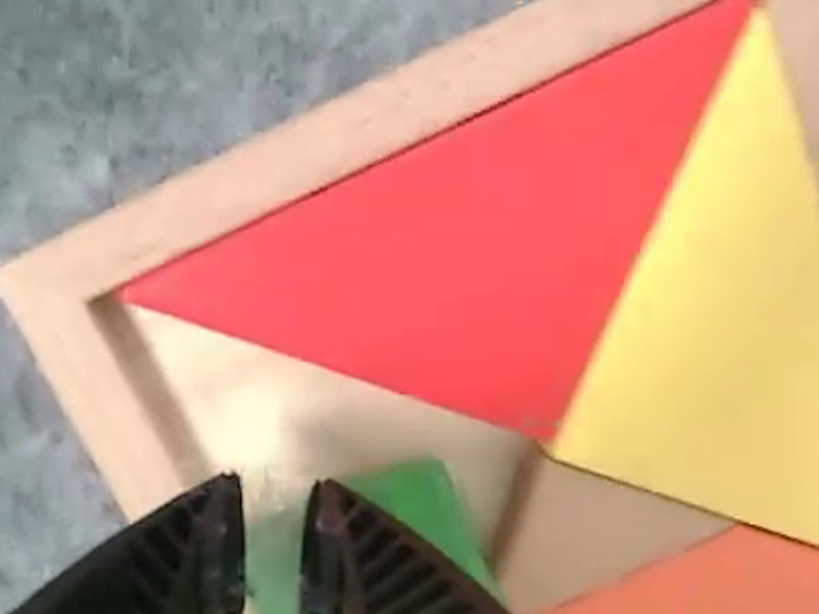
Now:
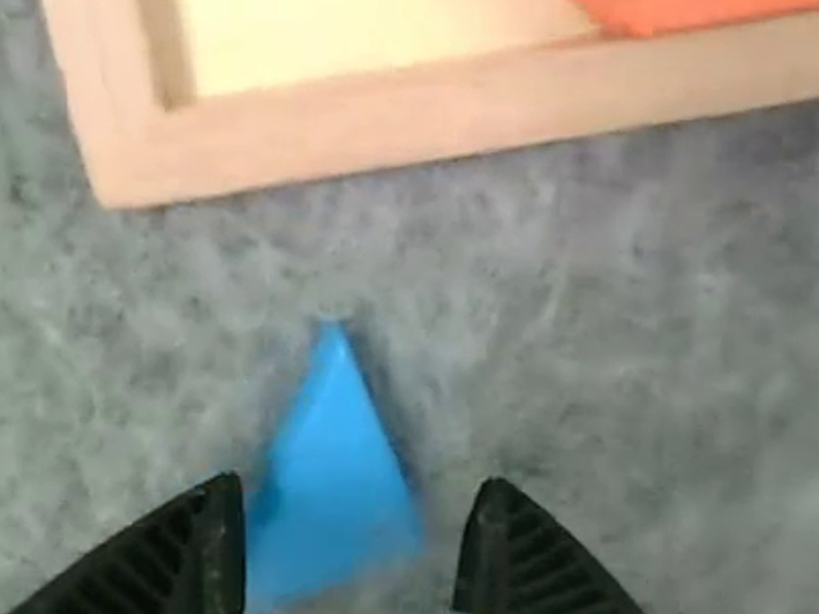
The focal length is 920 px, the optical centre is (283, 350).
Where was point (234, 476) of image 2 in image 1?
on the gripper
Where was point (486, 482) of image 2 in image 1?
on the gripper
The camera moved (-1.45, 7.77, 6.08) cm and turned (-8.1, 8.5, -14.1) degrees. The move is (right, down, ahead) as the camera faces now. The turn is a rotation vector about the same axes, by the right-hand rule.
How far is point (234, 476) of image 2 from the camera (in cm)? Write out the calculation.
In image 1: it moves with the camera, so can't triangulate
Depth by eye ≈ 12.8 cm
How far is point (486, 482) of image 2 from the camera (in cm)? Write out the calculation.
In image 1: it moves with the camera, so can't triangulate
Depth by eye ≈ 12.7 cm
